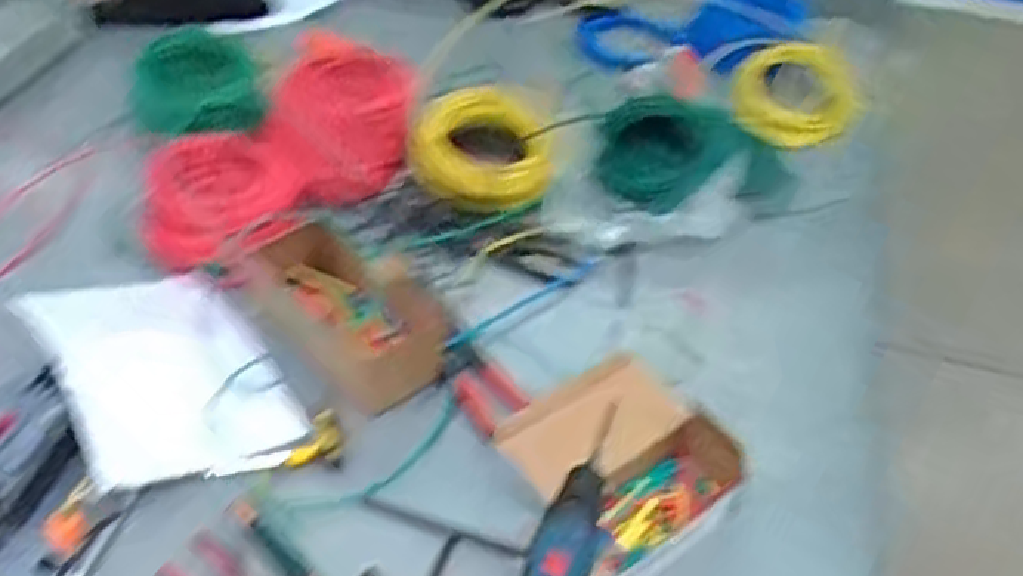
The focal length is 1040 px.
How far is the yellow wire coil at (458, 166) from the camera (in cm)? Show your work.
Opposite edges: (408, 148), (554, 148)
Real size ≈ 19.5 cm
Size in the image = 554 − 408 = 146 px
Distance from the camera = focal length × real size ÷ size in the image = 1040 × 19.5 ÷ 146 = 138.9 cm
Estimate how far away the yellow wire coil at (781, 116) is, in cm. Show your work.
Opposite edges: (730, 96), (861, 96)
Real size ≈ 20.9 cm
Size in the image = 861 − 730 = 131 px
Distance from the camera = focal length × real size ÷ size in the image = 1040 × 20.9 ÷ 131 = 165.9 cm
